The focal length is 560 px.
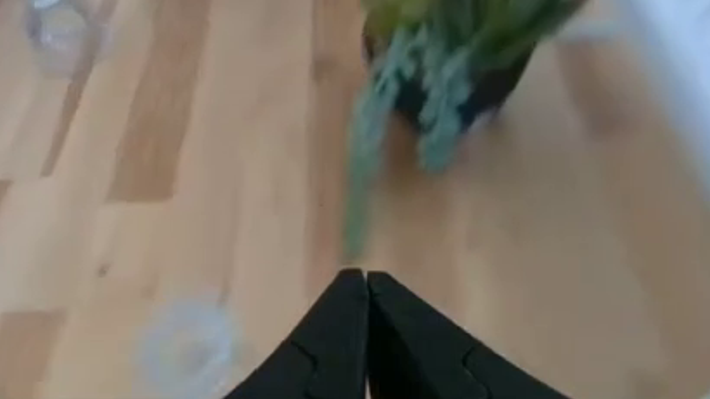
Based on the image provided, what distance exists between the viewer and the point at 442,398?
6.2 centimetres

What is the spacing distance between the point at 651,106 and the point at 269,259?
26.4 centimetres

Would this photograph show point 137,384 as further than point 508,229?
No

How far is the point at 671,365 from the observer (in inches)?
10.94

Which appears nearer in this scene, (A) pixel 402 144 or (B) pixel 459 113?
(B) pixel 459 113

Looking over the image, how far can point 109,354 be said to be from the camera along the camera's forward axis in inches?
11.47

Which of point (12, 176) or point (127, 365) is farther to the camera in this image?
point (12, 176)

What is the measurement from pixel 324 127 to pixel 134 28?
206 mm

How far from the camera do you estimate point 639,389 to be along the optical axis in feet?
0.892

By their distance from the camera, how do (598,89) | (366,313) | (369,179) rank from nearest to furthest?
1. (366,313)
2. (369,179)
3. (598,89)

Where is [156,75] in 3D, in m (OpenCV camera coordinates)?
(-0.153, -0.095, 0.424)

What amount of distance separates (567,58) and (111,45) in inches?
13.87

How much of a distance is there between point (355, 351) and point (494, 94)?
28.1 centimetres

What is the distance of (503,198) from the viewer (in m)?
0.340

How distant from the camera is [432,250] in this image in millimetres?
321

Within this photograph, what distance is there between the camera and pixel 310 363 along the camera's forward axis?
0.068 metres

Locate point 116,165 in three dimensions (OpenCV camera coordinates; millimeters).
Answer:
(-161, -23, 371)

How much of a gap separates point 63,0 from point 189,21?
97mm

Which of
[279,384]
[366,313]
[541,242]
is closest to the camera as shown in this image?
[279,384]

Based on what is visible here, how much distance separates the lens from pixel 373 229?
33.1 cm

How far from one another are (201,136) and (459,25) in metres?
0.186

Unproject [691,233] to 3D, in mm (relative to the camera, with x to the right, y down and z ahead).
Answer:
(182, 18, 320)

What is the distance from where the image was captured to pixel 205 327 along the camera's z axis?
11.76 inches
